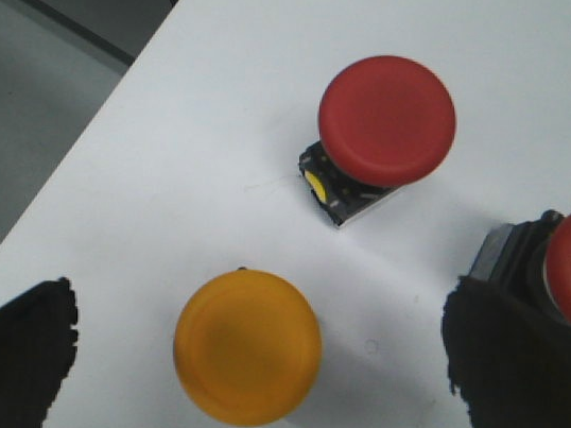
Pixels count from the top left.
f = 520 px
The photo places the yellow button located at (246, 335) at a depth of 13 cm.
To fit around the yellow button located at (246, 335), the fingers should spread 4 cm.
